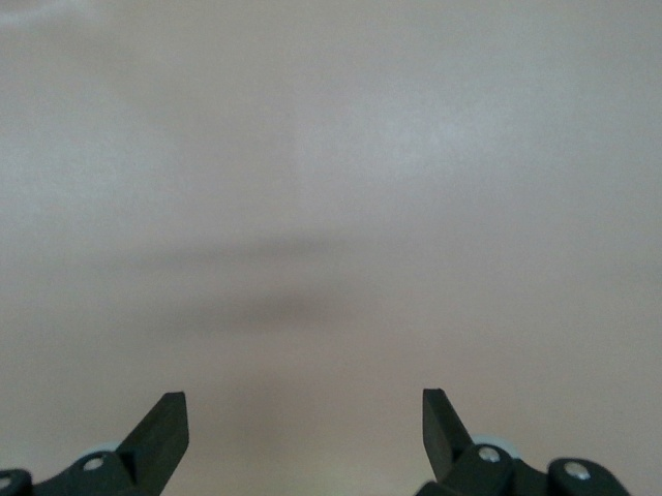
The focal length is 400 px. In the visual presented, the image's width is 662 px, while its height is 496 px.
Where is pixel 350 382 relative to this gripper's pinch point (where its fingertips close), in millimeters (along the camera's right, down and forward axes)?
(38, 158, 489)

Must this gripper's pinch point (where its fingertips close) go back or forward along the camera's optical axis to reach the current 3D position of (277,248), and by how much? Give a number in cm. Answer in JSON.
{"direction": "forward", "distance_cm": 45.9}

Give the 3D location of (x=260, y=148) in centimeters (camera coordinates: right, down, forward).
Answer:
(-11.0, -15.2, 60.0)

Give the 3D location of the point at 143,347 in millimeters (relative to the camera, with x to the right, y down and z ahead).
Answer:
(-317, 164, 664)

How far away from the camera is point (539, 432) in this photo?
64.6 cm

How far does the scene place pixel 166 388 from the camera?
67.2 centimetres

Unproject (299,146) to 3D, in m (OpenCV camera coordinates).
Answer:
(-0.051, -0.154, 0.596)

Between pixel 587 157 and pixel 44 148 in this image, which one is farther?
pixel 44 148

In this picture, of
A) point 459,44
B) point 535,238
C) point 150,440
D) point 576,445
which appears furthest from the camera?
point 576,445

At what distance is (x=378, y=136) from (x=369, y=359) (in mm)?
347

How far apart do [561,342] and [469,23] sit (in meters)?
0.496

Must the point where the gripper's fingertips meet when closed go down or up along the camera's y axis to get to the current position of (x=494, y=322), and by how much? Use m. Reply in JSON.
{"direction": "down", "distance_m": 0.055}

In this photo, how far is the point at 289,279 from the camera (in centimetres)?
63.0

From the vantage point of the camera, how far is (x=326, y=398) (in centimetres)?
65.9

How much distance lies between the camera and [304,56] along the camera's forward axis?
575 millimetres

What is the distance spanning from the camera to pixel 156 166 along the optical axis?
2.014 feet

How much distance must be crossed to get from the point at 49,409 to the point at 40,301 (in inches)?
7.73

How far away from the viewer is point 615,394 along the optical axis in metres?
0.628

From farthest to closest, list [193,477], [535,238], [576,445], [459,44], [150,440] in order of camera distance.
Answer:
1. [193,477]
2. [576,445]
3. [535,238]
4. [459,44]
5. [150,440]

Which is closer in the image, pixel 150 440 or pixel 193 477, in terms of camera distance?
pixel 150 440

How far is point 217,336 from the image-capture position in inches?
25.71

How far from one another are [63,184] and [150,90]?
207mm

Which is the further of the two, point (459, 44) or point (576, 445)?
point (576, 445)

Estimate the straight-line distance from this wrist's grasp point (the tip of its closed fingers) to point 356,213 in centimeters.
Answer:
46.0

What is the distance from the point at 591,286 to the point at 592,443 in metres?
0.264

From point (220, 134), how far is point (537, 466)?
73.7 cm

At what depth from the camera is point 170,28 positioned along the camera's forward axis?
57.9cm
